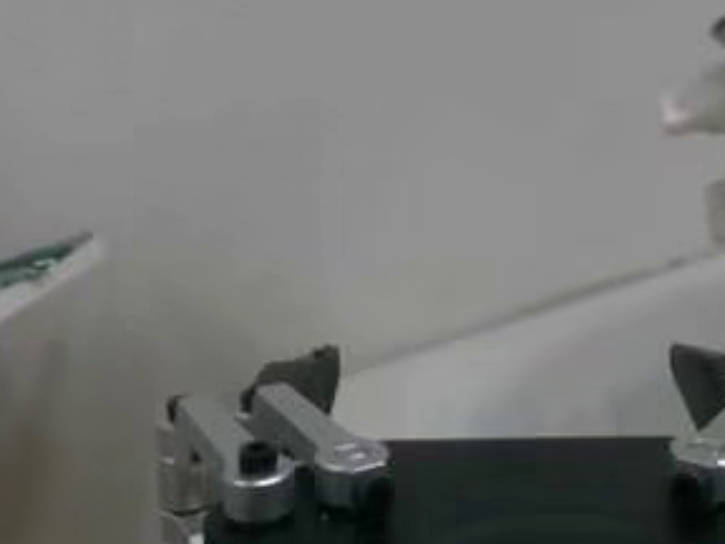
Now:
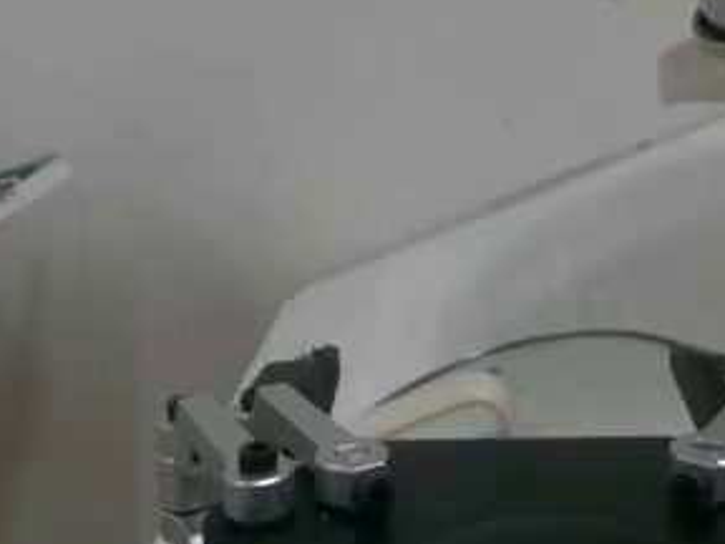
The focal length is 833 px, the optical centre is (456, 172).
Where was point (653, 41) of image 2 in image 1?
[698, 168]
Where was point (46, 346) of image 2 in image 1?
[57, 422]
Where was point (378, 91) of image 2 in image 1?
[414, 191]
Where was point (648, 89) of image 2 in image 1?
[690, 214]
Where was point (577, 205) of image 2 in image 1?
[609, 320]
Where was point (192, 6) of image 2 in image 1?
[238, 95]
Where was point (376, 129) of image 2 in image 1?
[409, 228]
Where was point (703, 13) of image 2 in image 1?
out of view
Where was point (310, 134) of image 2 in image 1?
[343, 228]
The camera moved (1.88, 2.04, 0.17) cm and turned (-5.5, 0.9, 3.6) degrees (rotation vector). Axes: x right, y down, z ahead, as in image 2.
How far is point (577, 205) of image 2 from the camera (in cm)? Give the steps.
In image 1: (609, 320)
Lens distortion: small
Corrected for the turn = (609, 320) rotated by (5.5, -0.9, -3.6) degrees = (600, 229)
Shift in y = 229 - 205 = 24 px
Pixels from centre = 229 - 172 = 57 px
Depth = (focal length * move down - pixels from centre * move ahead) / shift = (833 * 2.04 - 57 * 0.17) / 24 = (1699.32 - 9.69) / 24 = 1689.63 / 24 = 70.4 cm
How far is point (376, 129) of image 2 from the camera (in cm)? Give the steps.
In image 1: (409, 228)
Lens distortion: small
Corrected for the turn = (409, 228) rotated by (5.5, -0.9, -3.6) degrees = (397, 151)
Shift in y = 151 - 129 = 22 px
Pixels from centre = 151 - 172 = -21 px
Depth = (focal length * move down - pixels from centre * move ahead) / shift = (833 * 2.04 - (-21) * 0.17) / 22 = (1699.32 - (-3.57)) / 22 = 1702.89 / 22 = 77.4 cm
